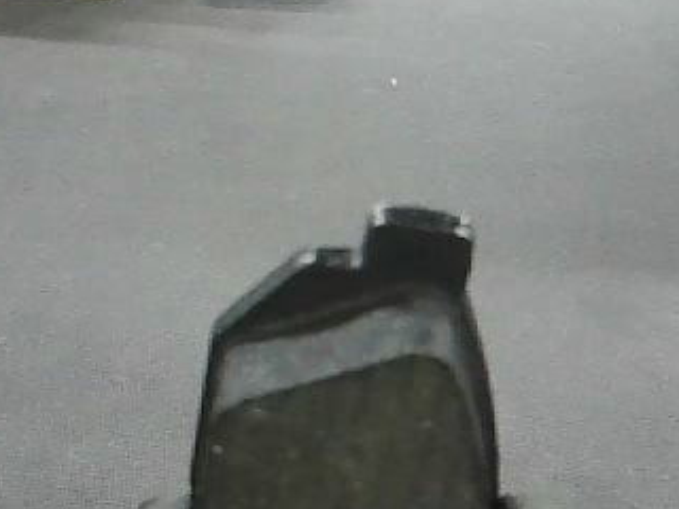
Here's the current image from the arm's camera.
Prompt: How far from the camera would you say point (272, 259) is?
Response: 63.0 cm

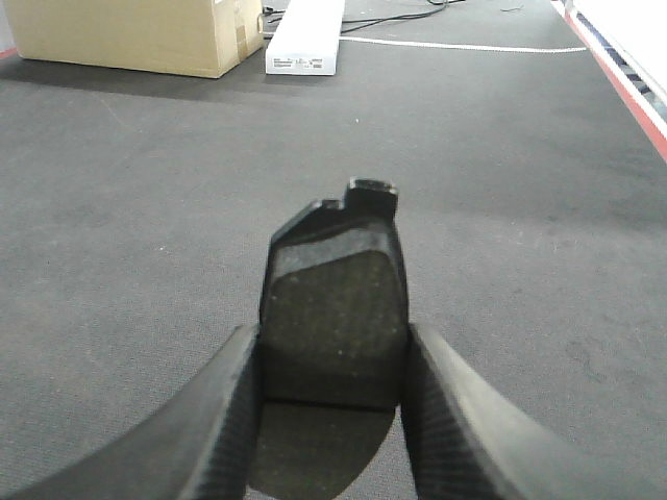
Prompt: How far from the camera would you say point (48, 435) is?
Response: 37.6 cm

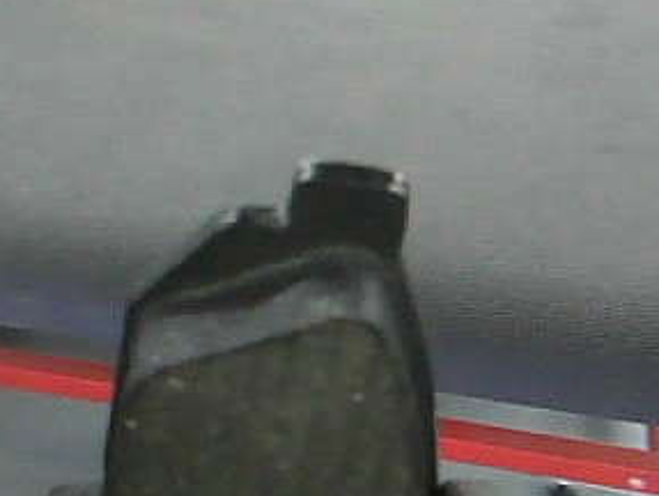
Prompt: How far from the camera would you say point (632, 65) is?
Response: 83.9 cm

